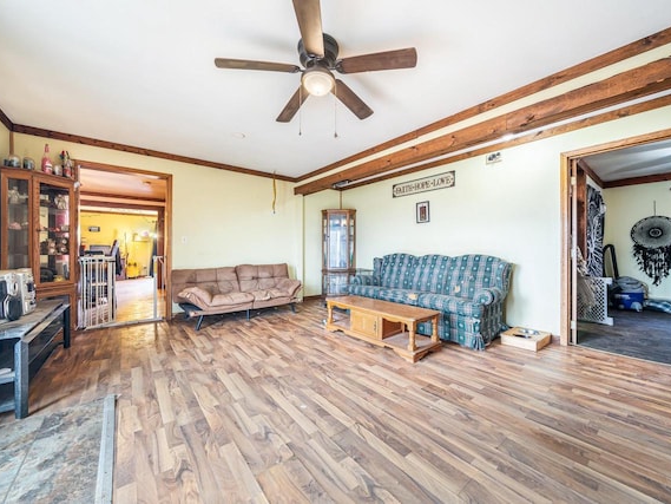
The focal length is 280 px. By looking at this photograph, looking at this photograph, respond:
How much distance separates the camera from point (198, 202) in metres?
4.74

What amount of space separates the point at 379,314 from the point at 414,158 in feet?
6.21

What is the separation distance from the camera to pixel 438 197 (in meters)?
4.36

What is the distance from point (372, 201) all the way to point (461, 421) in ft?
14.1

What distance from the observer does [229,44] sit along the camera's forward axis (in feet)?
6.66

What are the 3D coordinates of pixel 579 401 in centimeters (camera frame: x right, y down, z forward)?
(173, 106, 194)

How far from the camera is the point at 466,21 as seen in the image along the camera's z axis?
5.77ft

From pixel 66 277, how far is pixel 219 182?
2402mm

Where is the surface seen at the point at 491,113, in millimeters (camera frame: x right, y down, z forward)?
(1481, -1304, 2639)

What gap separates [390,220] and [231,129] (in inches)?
116

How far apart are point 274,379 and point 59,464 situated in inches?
49.8

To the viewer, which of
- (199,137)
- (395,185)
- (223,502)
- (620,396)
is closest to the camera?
(223,502)

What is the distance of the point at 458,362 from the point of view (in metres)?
2.68

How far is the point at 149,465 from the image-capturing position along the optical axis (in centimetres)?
147

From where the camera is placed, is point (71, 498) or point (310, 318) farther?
point (310, 318)

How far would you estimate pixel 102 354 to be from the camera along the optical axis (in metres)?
3.01

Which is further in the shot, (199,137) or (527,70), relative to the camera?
(199,137)

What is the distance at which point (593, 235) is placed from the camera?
179 inches

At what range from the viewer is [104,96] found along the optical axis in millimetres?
2760

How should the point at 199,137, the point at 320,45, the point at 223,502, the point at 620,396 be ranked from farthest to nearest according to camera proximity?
the point at 199,137 → the point at 620,396 → the point at 320,45 → the point at 223,502

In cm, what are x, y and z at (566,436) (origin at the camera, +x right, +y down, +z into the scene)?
(134, 107, 160)

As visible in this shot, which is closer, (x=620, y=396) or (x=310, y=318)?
(x=620, y=396)

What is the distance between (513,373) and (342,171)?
3.41 m
